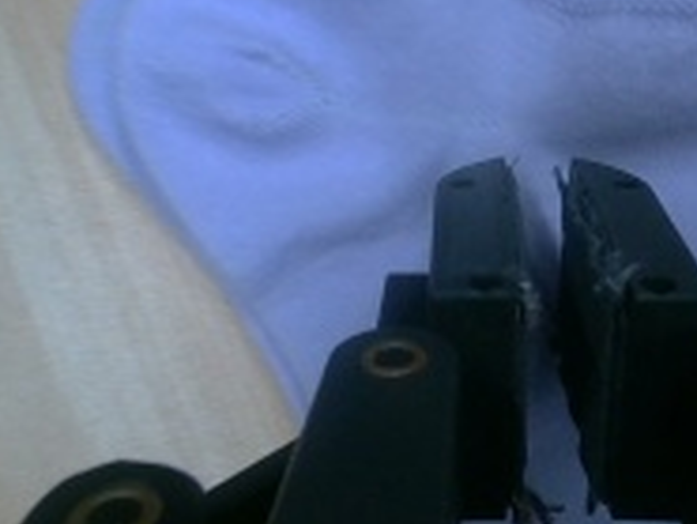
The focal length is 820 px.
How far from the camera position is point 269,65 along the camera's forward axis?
10.5 cm

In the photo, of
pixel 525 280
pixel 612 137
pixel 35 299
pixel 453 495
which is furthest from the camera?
pixel 35 299

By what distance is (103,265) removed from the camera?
124mm

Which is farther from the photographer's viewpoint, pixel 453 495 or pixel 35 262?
pixel 35 262

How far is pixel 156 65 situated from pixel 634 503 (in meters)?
0.08

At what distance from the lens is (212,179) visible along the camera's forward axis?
10.5 cm

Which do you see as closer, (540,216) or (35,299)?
(540,216)

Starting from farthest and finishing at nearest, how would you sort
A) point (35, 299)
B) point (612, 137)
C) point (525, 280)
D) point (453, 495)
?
point (35, 299) > point (612, 137) > point (525, 280) > point (453, 495)

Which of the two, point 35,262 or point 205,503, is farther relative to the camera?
point 35,262

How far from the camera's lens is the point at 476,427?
0.07 meters

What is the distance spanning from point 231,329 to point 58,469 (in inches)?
1.15

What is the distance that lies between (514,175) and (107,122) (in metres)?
0.06

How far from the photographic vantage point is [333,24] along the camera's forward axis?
0.10 metres

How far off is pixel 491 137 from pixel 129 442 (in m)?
0.06

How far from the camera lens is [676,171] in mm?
101

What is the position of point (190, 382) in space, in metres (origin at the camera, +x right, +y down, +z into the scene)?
(-0.021, 0.016, 0.118)

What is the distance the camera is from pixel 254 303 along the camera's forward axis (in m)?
0.11

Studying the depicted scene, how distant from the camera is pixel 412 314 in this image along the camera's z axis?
0.268ft

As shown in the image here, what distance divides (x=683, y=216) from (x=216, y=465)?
70 millimetres

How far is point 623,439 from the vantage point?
7.4 cm

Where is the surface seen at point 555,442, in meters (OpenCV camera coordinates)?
(0.024, 0.021, 0.093)

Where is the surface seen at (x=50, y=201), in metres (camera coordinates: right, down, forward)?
(-0.043, -0.009, 0.127)
